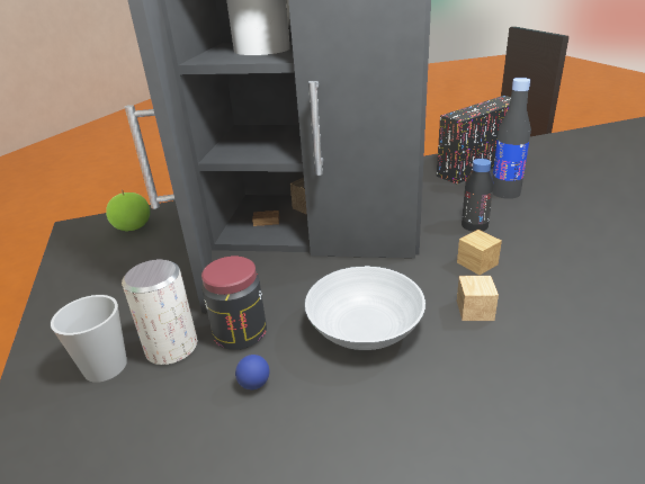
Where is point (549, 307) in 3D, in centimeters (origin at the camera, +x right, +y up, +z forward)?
(32.2, -9.3, 66.5)

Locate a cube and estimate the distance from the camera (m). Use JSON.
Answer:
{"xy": [478, 251], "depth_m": 0.723}

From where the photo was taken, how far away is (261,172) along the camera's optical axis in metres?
0.979

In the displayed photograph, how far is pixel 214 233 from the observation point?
845 mm

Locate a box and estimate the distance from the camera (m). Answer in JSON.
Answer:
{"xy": [468, 137], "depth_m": 0.986}

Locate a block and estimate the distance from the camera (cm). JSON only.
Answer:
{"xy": [476, 298], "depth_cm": 63.2}

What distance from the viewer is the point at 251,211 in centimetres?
94.6

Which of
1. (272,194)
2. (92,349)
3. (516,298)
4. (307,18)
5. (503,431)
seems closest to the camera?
(503,431)

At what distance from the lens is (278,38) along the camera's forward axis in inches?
28.76

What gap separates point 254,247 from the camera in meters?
0.838

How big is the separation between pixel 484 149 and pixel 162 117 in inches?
28.72

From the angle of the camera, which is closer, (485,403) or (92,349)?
(485,403)

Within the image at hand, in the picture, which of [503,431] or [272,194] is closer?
[503,431]

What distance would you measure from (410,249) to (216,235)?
0.341 m

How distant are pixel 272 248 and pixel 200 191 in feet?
0.501

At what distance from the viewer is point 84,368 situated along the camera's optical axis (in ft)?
1.938

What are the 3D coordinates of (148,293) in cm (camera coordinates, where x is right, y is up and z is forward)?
(-19.9, -5.8, 55.9)

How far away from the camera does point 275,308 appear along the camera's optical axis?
2.308ft

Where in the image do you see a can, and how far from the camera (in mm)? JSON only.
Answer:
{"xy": [160, 311], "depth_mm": 576}

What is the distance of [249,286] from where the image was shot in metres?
0.600

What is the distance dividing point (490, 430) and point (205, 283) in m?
0.364
